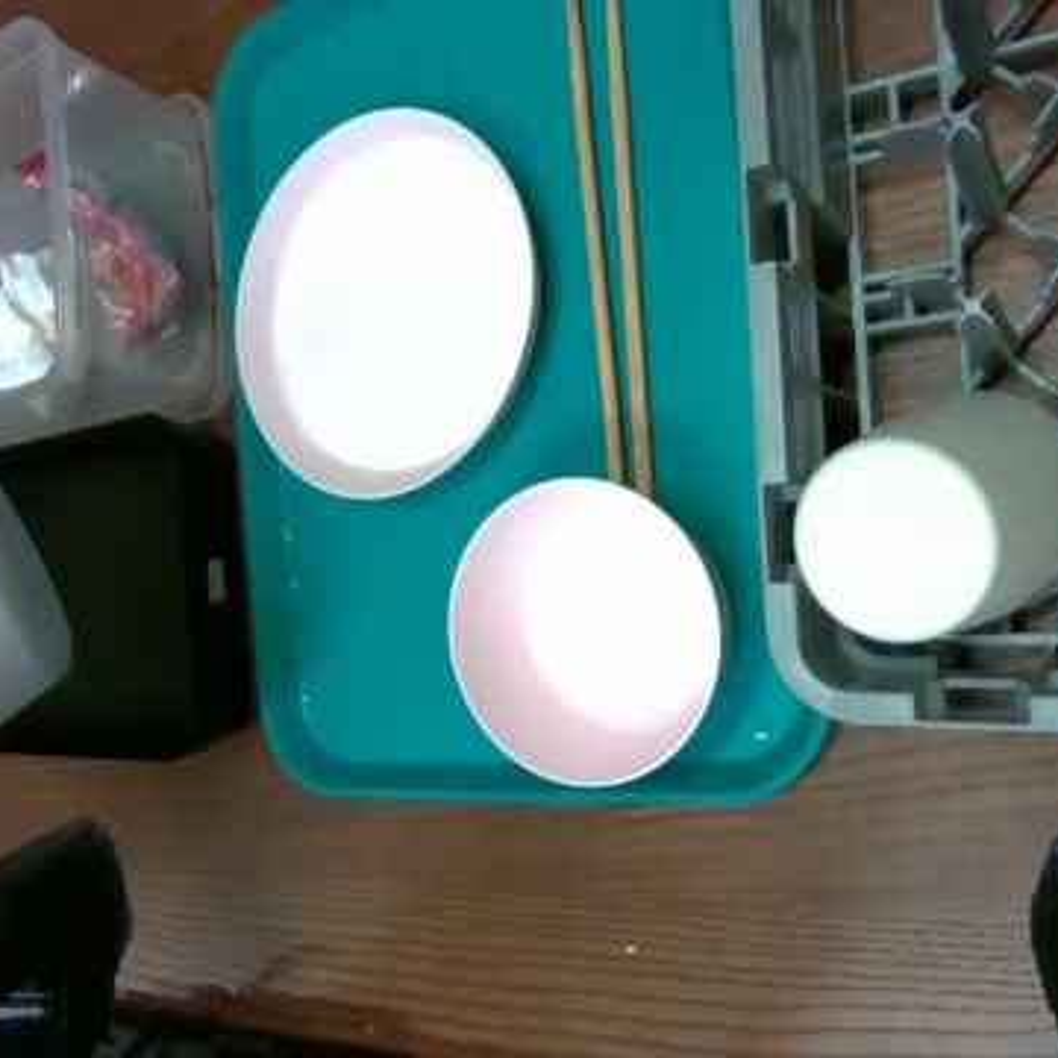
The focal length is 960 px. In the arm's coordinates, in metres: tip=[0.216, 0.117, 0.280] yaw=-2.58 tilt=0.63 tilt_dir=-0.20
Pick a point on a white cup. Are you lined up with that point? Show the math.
White cup: at (921, 530)
Going straight down, the gripper lands at: (898, 653)
Gap right in the picture ~ 0.006 m
Gap up in the picture ~ 0.034 m
Picture right, in the arm's axes = (cos(yaw), sin(yaw)) = (cos(-2.58), sin(-2.58)) = (-0.846, -0.533)
Picture up, in the arm's axes = (-sin(yaw), cos(yaw)) = (0.533, -0.846)
Move = gap right * picture right + gap up * picture up = 0.006 * (-0.846, -0.533) + 0.034 * (0.533, -0.846) = (0.013, -0.032) m
Goal = tip + move = (0.216, 0.117) + (0.013, -0.032) = (0.229, 0.085) m
Length of the move = sqrt(0.013**2 + (-0.032)**2) = 0.035 m
Lined up (within 0.02 m)? 0.035 >= 0.02, so no
